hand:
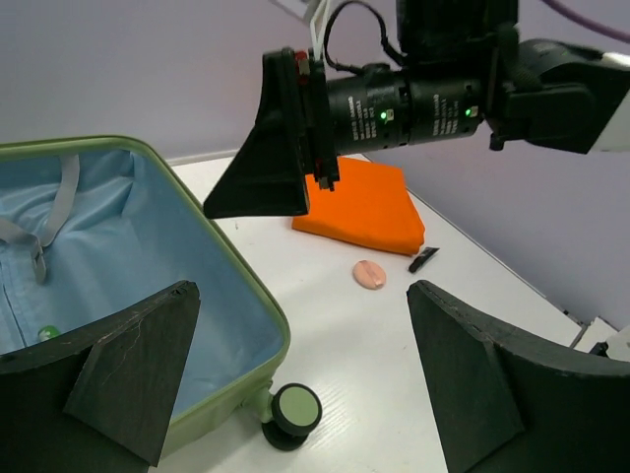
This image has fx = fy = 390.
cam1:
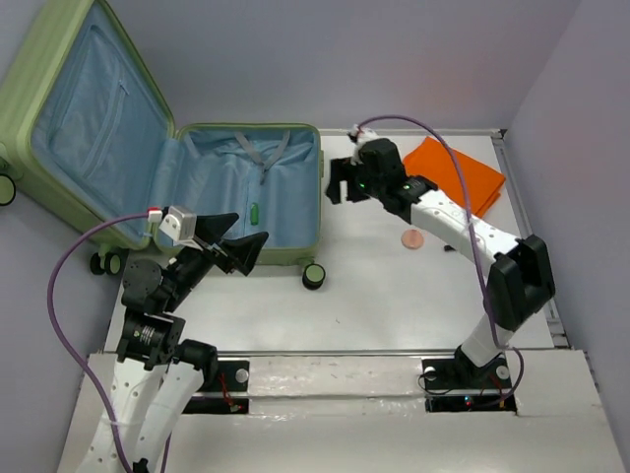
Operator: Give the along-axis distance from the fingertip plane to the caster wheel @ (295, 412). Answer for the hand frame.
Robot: About 3.4 cm.
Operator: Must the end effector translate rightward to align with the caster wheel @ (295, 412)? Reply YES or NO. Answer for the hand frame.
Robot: NO
